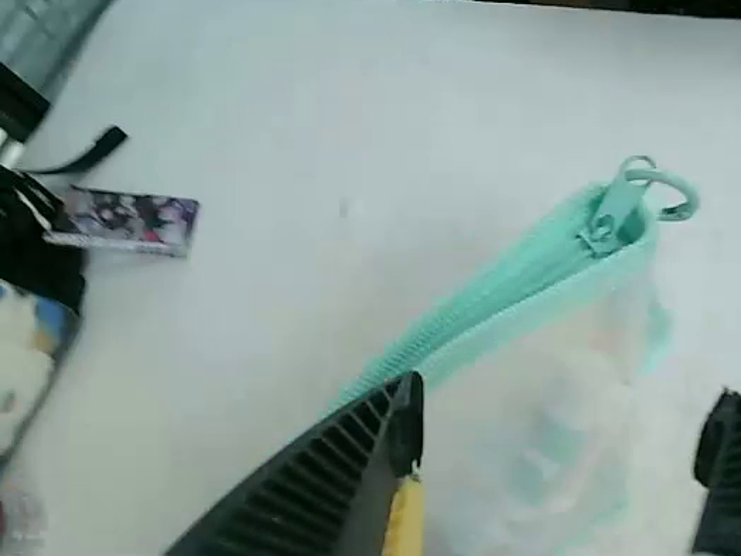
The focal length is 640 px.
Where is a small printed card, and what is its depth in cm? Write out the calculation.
Position in the image: (125, 217)
Edges: (65, 215), (193, 229)
Size in the image = sqrt((193 - 65)**2 + (229 - 215)**2) = 129 px
Actual size ~ 9.5 cm
Depth = focal length * actual size / size in the image = 640 * 9.5 / 129 = 47.1 cm
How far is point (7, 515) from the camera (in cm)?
40.7
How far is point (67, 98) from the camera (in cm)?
63.2
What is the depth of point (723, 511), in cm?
9.1
